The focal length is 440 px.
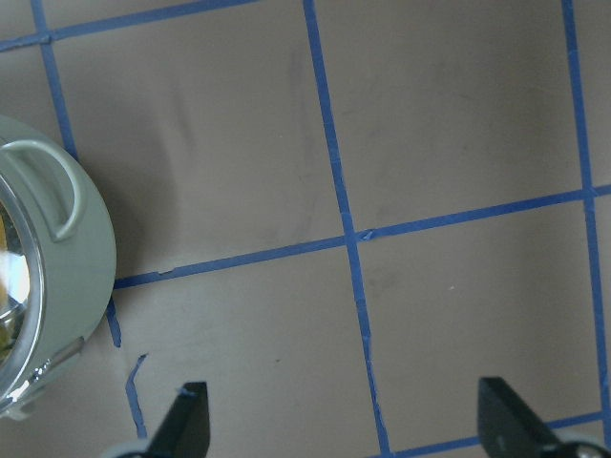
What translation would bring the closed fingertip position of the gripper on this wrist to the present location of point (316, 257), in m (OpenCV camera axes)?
(-0.003, -0.032, 0.275)

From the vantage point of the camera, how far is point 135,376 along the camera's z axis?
17.67 inches

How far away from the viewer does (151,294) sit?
43.7 cm

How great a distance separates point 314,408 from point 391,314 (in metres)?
0.128

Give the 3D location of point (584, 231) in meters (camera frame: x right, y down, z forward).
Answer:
(0.275, 0.001, 0.437)

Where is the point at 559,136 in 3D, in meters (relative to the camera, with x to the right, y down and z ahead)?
(0.242, -0.090, 0.423)

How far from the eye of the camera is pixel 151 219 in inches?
16.77

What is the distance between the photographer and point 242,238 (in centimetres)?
43.1

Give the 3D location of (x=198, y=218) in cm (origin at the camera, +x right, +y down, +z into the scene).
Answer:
(-10.5, -1.1, 42.7)

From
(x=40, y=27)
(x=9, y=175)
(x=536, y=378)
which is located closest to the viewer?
(x=9, y=175)

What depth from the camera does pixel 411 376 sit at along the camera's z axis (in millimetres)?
455

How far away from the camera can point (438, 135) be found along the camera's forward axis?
421 mm

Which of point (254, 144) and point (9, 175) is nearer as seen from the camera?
point (9, 175)

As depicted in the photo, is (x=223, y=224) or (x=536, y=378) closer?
(x=223, y=224)

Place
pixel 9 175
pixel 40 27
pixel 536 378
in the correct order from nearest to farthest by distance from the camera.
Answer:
1. pixel 9 175
2. pixel 40 27
3. pixel 536 378

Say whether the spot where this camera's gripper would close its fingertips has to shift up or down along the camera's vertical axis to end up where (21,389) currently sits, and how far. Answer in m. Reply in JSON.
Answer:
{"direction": "down", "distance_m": 0.057}

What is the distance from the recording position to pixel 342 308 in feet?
1.455

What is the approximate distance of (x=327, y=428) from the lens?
0.462 metres

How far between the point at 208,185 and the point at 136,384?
0.710 ft

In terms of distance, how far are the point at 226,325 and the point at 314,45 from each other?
28.2 centimetres

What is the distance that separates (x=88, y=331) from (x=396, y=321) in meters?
0.286

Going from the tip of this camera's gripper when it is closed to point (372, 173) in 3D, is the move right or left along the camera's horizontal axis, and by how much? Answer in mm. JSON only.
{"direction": "right", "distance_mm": 51}

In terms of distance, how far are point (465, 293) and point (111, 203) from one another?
35.7cm

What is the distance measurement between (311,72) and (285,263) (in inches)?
7.17

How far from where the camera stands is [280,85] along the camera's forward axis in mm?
411

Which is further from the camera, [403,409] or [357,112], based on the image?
[403,409]

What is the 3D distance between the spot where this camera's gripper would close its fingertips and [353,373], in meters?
0.309
